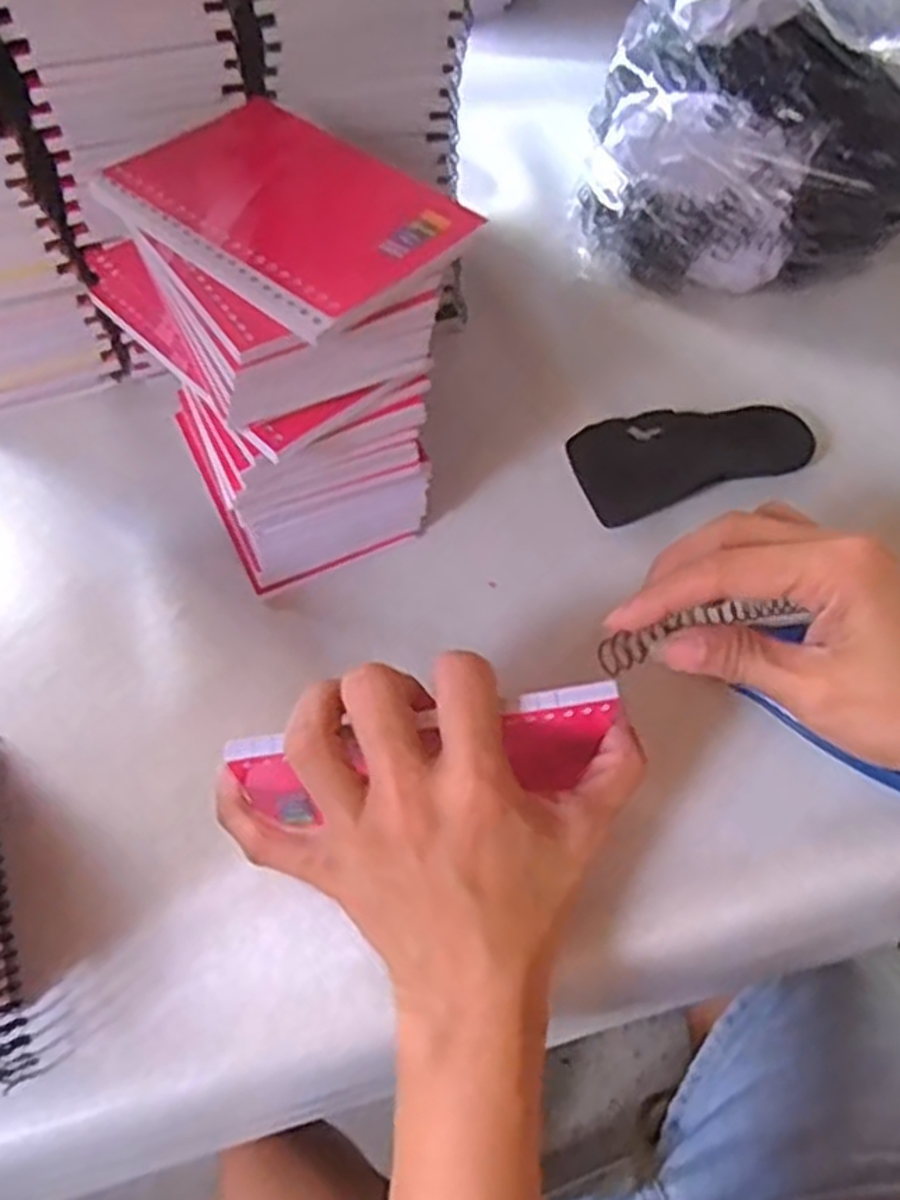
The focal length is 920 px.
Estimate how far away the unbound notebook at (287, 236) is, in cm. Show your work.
Edge pixels: (93, 184), (483, 223)
Actual size ≈ 15.0 cm
Size in pixels = √((483 - 93)² + (223 - 184)²) = 392 px
Depth = focal length · actual size / size in pixels = 920 · 15.0 / 392 = 35.2 cm
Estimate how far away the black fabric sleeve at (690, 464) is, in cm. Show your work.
Edge pixels: (578, 485), (797, 415)
Actual size ≈ 11.7 cm
Size in pixels = √((797 - 578)² + (485 - 415)²) = 230 px
Depth = focal length · actual size / size in pixels = 920 · 11.7 / 230 = 46.8 cm
